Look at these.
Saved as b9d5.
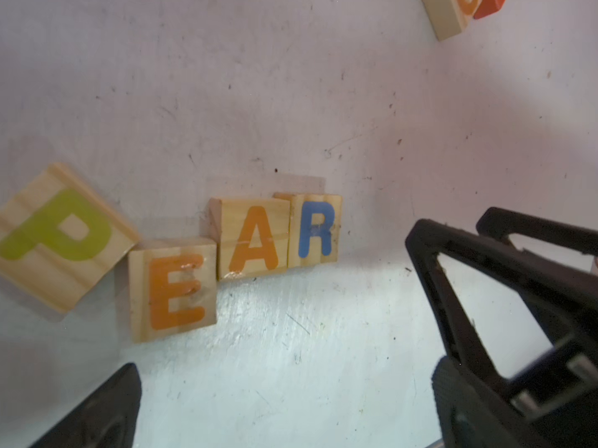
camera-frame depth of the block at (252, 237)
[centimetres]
10.8 cm
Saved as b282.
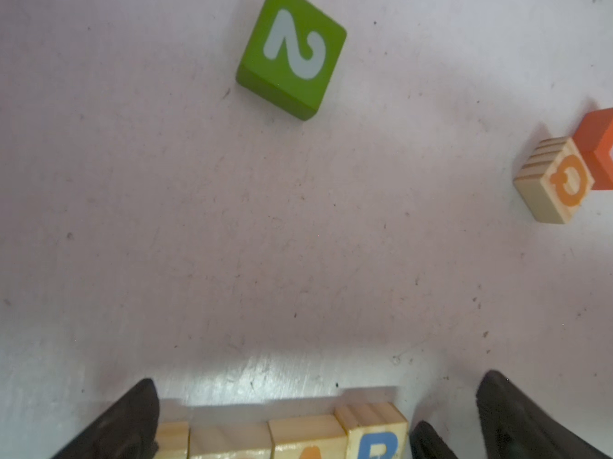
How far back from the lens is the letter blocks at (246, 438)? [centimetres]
11.6 cm
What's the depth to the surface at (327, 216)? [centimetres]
12.7 cm
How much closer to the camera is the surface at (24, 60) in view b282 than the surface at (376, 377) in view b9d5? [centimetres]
10.3 cm
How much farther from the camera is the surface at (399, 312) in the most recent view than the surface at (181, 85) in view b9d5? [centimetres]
4.6 cm
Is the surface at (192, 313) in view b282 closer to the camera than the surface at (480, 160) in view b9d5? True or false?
true
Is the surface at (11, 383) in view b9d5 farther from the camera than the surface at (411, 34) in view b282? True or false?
false
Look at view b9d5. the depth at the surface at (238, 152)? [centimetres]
11.4 cm
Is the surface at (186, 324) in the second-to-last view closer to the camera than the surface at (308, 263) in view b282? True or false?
true
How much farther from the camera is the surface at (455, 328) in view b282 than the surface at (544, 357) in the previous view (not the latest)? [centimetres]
5.3 cm
